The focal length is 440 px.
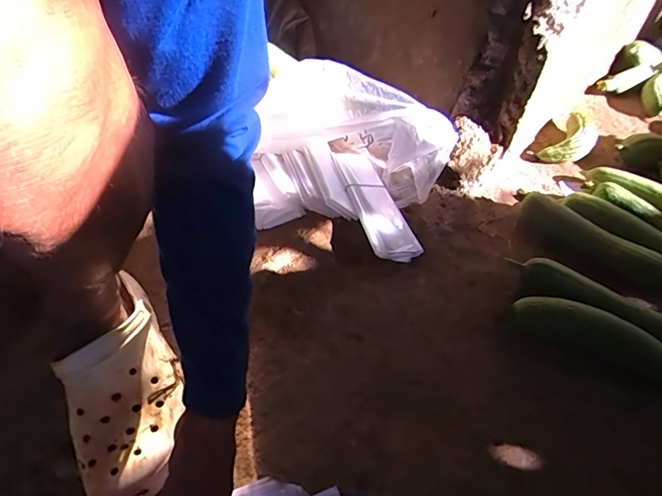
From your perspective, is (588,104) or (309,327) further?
(588,104)

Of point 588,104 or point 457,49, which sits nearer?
point 457,49

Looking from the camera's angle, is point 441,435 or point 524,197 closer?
point 441,435

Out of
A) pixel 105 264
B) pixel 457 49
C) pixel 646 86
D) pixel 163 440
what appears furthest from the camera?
pixel 646 86

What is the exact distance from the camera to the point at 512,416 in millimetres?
495

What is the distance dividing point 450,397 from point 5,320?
0.510 m

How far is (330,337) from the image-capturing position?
547mm

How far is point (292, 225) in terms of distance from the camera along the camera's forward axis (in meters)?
0.662

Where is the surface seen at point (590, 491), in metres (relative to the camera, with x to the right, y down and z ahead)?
(0.269, 0.253, 0.457)

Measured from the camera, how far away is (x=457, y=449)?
1.541 feet

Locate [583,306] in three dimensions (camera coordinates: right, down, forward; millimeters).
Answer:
(314, 73, 549)

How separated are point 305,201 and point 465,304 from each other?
0.267 m

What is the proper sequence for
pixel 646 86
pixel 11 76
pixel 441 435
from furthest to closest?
pixel 646 86, pixel 441 435, pixel 11 76

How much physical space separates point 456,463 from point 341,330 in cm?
19.3

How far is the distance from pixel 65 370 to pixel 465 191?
2.024ft

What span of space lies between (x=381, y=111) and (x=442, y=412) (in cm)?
45.4

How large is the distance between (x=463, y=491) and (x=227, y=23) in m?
0.463

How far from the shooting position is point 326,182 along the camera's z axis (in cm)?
66.5

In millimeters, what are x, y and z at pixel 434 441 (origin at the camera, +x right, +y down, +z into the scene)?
(112, 208, 473)

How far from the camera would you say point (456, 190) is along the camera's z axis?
744mm

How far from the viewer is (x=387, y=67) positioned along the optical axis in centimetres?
81.3

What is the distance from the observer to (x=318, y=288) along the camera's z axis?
59.5cm

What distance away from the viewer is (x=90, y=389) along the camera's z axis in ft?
1.366
